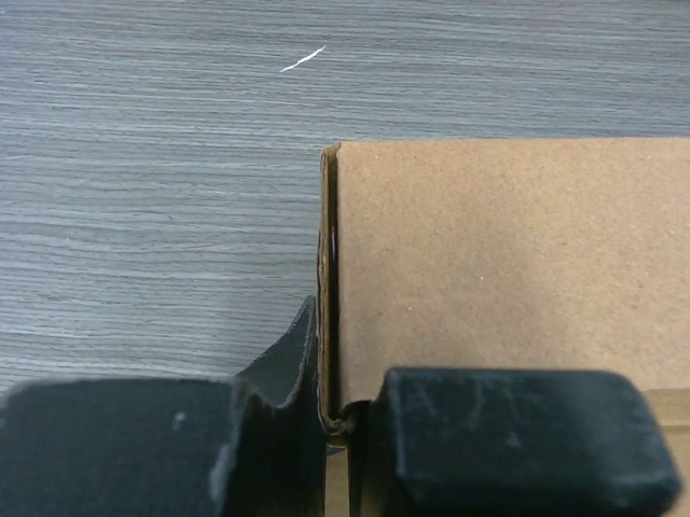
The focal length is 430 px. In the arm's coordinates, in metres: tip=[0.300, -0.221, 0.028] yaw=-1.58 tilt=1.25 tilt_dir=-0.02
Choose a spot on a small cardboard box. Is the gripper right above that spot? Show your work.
Small cardboard box: at (472, 253)
Going straight down, the gripper lands at: (336, 312)
Error right in the image ≈ 0.025 m
Error up in the image ≈ -0.009 m (measured parallel to the ground, though from here the point appears above the landing spot)
Image right, in the arm's axes = (cos(yaw), sin(yaw)) = (cos(-1.58), sin(-1.58)) = (-0.009, -1.000)
Image up, in the arm's axes = (-sin(yaw), cos(yaw)) = (1.000, -0.009)
Move = error right · image right + error up · image up = 0.025 · (-0.009, -1.000) + (-0.009) · (1.000, -0.009) = (-0.009, -0.025) m
Goal = tip + move = (0.300, -0.221) + (-0.009, -0.025) = (0.291, -0.246) m
Length of the move = √((-0.009)² + (-0.025)²) = 0.027 m
Lined up (within 0.02 m)? 0.027 ≥ 0.02, so no
